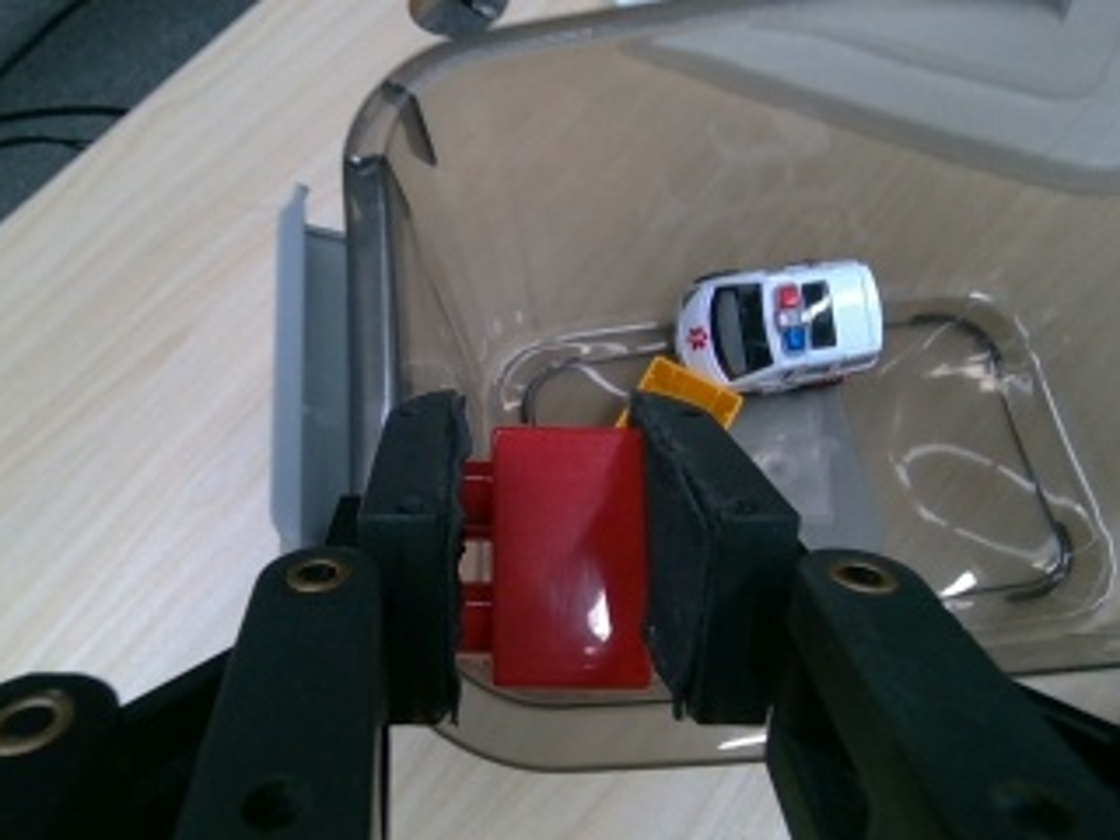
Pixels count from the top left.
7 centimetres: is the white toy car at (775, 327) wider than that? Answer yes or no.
No.

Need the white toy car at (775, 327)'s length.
Around 0.063 metres.

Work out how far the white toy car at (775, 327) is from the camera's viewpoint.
Around 0.238 metres.

